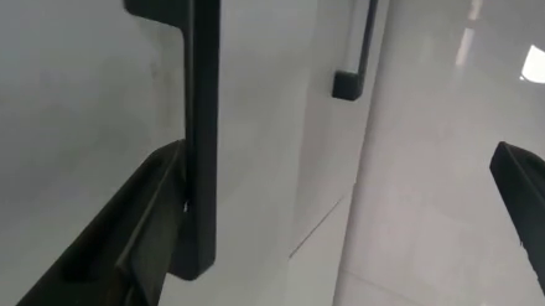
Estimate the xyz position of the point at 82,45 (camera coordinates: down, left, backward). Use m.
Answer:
(-0.033, 0.059, -0.134)

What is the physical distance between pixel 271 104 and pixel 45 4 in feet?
0.451

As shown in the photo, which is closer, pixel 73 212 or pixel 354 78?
pixel 73 212

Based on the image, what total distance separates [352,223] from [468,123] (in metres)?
0.231

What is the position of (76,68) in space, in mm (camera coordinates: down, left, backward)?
(-26, 61, -135)

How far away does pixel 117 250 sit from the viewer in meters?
0.088

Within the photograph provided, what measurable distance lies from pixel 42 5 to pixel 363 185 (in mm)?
502

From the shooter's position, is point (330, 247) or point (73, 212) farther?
point (330, 247)

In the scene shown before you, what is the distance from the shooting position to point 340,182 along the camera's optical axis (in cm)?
41.3

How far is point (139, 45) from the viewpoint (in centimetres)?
15.0

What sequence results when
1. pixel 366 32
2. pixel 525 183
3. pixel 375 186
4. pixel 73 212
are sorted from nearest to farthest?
pixel 525 183
pixel 73 212
pixel 366 32
pixel 375 186

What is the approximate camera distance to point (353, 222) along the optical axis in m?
0.606

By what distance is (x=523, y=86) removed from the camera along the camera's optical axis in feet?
1.388

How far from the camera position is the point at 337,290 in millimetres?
665

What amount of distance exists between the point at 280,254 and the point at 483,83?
0.308 metres

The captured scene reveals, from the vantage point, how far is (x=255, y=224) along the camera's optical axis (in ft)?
0.899

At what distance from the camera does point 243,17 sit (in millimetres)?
197

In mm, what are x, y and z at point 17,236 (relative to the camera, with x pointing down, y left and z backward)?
(26, 80, -134)

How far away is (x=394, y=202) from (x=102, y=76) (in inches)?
18.98

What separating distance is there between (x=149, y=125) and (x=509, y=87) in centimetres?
41.6

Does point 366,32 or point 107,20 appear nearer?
point 107,20

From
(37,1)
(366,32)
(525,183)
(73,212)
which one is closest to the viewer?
(525,183)

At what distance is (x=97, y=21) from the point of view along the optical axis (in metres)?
0.135
